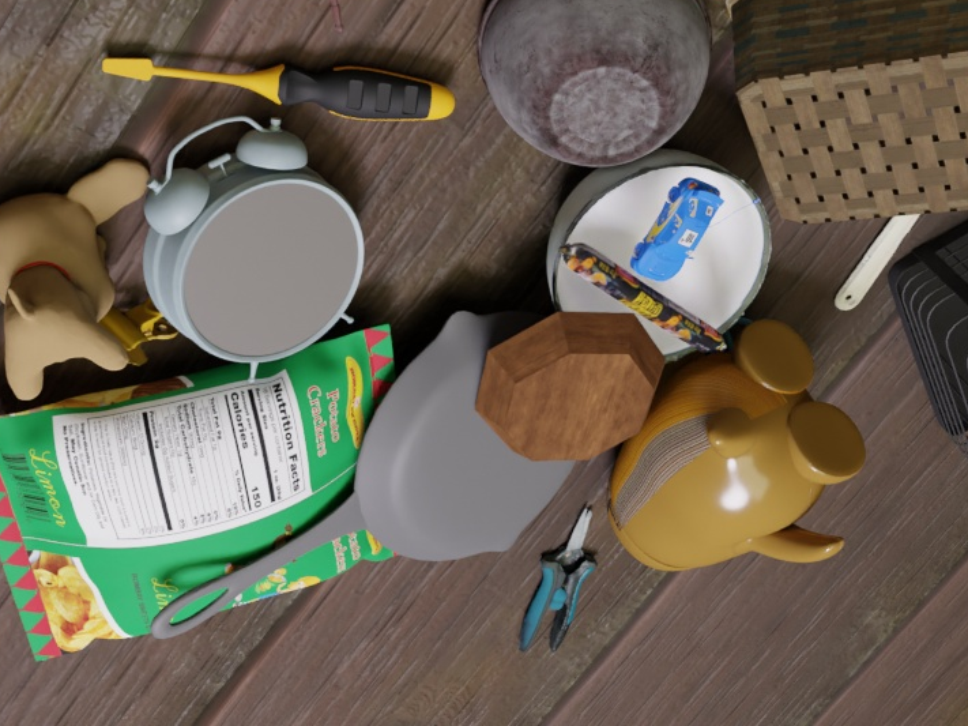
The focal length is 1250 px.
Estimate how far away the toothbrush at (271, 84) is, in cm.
72.4
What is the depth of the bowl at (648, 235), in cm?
84.2
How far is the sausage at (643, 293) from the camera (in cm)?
80.5
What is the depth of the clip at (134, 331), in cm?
76.7
